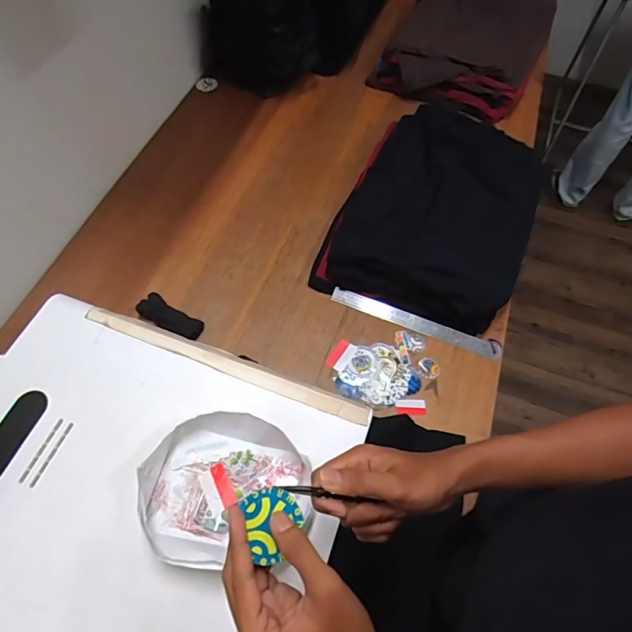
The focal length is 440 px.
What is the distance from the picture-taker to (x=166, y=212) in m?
0.962

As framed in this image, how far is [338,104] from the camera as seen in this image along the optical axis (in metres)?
1.120

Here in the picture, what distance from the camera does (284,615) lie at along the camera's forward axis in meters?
0.327

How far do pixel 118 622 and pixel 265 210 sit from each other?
0.757 metres

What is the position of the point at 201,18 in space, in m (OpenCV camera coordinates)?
(-0.296, -0.771, 1.127)

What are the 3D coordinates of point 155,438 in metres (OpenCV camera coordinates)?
(-0.206, 0.157, 0.558)

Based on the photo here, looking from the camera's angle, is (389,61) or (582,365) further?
(582,365)

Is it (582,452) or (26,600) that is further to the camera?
(26,600)

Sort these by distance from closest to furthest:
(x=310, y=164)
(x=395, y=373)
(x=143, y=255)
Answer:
(x=395, y=373)
(x=143, y=255)
(x=310, y=164)

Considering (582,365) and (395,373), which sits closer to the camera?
(395,373)

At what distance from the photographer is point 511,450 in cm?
40.0

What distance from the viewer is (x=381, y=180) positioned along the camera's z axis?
3.082 ft

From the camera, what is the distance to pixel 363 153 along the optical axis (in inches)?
41.65

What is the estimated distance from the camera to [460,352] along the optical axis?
809 millimetres

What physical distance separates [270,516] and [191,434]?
0.244m

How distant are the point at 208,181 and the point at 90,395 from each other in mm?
604

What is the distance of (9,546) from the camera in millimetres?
495

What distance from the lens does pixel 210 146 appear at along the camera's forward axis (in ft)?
3.510

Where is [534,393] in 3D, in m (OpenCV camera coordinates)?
(0.798, 0.282, 1.591)

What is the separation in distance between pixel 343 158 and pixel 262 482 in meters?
0.799

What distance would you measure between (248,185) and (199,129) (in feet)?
0.827

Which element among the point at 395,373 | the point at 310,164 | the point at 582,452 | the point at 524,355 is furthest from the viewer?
the point at 524,355

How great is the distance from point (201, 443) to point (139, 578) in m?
0.155
